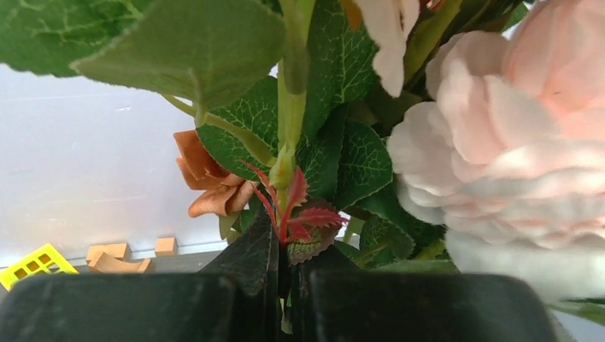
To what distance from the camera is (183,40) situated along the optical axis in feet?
0.207

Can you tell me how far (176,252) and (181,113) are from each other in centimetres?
21.1

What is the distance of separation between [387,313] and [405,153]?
0.079m

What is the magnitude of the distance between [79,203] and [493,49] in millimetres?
493

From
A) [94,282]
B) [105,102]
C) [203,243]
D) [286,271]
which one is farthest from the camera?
[203,243]

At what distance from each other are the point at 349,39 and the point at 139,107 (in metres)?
0.365

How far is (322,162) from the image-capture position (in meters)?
0.104

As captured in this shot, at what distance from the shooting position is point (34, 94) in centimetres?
36.6

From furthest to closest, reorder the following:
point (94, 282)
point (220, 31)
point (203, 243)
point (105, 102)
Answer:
point (203, 243)
point (105, 102)
point (220, 31)
point (94, 282)

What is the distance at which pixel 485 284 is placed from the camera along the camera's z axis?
35 millimetres

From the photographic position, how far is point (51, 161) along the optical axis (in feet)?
1.360

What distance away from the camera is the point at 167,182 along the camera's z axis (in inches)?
18.24

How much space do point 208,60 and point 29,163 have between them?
450 mm

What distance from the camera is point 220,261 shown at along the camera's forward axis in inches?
3.46

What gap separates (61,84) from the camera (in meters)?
0.366

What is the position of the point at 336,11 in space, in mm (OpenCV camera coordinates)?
(7, -36, 82)

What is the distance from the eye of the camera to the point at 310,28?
0.261 feet

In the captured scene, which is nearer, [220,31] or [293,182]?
[220,31]

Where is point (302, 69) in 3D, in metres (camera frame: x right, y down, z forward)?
(0.000, -0.023, 0.084)

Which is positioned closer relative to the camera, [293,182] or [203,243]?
[293,182]

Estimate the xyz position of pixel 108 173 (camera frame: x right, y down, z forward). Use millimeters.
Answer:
(-235, 3, 439)

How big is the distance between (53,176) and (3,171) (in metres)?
0.050
